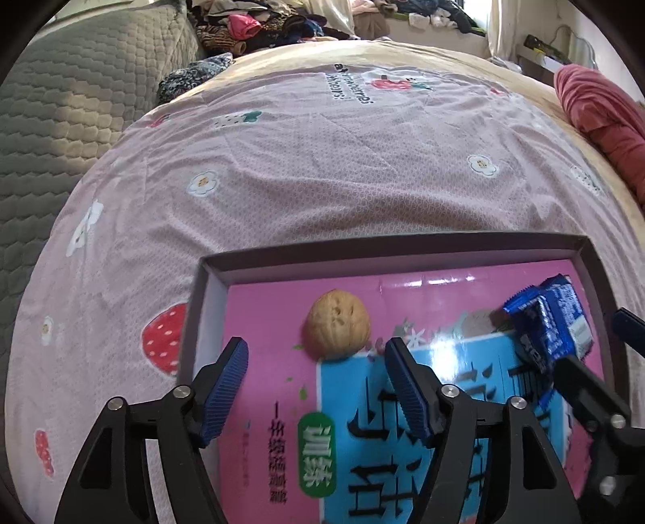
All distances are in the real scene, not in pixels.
pixel (x=126, y=266) → pixel (x=318, y=249) length: 18.1 centimeters
pixel (x=137, y=360) depth (from camera): 13.9 centimeters
dist pixel (x=137, y=360) to pixel (x=243, y=221): 13.5 centimeters
depth to pixel (x=356, y=200): 16.9 centimeters
pixel (x=243, y=221) camera range: 18.2 centimeters
closer to camera (pixel (x=318, y=249) vs pixel (x=135, y=158)): pixel (x=318, y=249)
pixel (x=370, y=339) distance from viewpoint: 13.4 centimeters
